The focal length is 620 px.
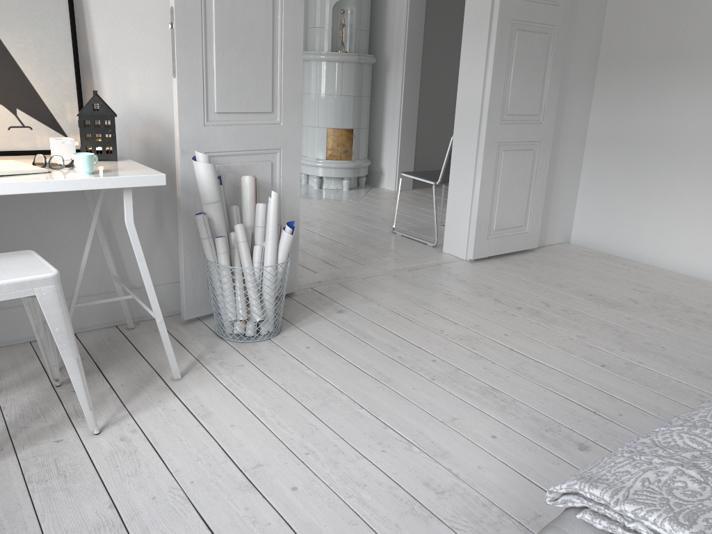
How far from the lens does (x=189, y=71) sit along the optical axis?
252 centimetres

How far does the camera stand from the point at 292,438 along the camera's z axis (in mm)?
1970

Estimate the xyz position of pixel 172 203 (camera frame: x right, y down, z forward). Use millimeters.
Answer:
(-830, -277, 2782)

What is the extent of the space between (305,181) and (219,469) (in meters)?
5.03

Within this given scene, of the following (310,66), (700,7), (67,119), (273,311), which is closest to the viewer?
(67,119)

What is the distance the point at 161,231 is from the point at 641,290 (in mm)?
2704

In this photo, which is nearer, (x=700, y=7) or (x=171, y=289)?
(x=171, y=289)

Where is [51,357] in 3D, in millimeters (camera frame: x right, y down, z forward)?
(-1072, 325, 2173)

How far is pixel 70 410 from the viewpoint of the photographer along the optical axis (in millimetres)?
2069

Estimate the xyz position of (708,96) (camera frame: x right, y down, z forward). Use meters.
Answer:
(2.16, -1.03, 3.77)

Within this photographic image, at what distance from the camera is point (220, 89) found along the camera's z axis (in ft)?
8.68

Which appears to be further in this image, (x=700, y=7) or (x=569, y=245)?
(x=569, y=245)

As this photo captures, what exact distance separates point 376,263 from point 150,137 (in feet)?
5.52

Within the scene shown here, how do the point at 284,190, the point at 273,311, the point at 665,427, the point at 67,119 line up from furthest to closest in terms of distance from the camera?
the point at 284,190
the point at 273,311
the point at 67,119
the point at 665,427

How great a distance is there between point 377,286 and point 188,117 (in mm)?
1429

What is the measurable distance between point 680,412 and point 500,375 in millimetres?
650

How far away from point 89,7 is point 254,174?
94cm

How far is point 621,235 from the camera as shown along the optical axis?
4.36 meters

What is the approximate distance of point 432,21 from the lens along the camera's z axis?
23.6 ft

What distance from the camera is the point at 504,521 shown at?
1641mm

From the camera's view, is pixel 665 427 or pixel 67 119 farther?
pixel 67 119

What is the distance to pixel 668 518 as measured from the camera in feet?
2.56

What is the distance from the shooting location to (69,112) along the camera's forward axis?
237cm
